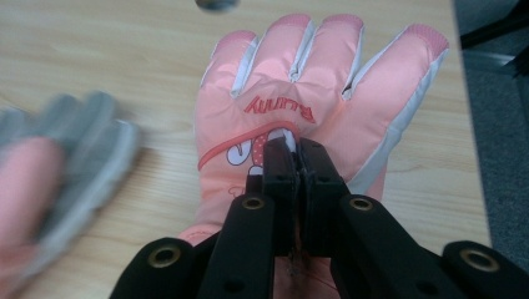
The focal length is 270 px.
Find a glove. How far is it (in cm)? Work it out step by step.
Position in the image: (287, 86)
Endpoints: (195, 120), (395, 144)
Apparent size = sqrt((395 - 195)**2 + (144 - 120)**2) = 201 px
True size ~ 9.3 cm
Depth = focal length * true size / apparent size = 270 * 9.3 / 201 = 12.5 cm
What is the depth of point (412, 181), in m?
0.20
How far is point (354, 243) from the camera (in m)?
0.06
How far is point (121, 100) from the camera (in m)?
0.24
